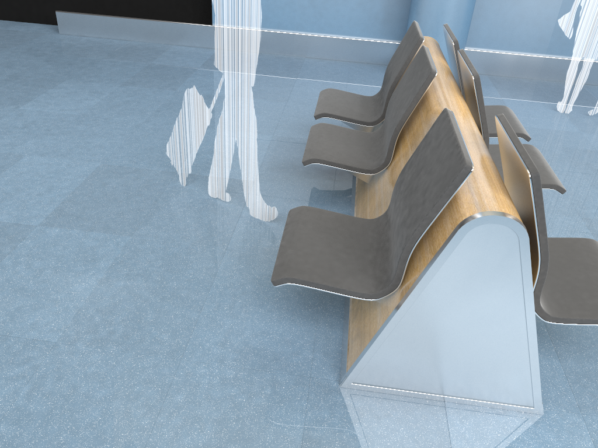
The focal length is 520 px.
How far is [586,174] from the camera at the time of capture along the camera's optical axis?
3.61 meters

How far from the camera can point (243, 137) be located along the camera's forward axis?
264 cm

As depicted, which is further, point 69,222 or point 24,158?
point 24,158

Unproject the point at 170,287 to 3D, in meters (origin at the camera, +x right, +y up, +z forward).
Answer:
(-0.57, -0.28, 2.31)

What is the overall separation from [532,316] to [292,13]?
471 cm

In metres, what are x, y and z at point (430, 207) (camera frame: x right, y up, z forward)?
(0.40, 0.05, 1.58)

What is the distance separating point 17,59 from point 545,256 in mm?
5124

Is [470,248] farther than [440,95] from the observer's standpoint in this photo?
No

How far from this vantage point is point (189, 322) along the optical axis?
6.98 feet

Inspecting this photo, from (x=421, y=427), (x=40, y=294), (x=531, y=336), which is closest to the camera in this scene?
(x=531, y=336)

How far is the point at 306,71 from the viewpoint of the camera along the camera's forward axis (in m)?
5.27

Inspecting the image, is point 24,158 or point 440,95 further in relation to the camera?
point 24,158

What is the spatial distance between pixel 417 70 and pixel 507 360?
1450 millimetres

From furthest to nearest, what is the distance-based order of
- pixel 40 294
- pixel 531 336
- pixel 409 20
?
pixel 409 20 → pixel 40 294 → pixel 531 336

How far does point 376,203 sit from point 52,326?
1.51 meters

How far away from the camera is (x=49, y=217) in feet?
8.92

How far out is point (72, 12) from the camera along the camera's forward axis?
5.76 metres

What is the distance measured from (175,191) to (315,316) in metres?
1.29

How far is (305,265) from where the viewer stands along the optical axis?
1830 millimetres

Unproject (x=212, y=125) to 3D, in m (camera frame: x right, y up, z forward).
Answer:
(-0.65, 0.74, 3.91)

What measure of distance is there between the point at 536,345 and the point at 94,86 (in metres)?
4.11

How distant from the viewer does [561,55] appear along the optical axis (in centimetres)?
543

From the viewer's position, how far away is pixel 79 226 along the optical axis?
2.66 meters
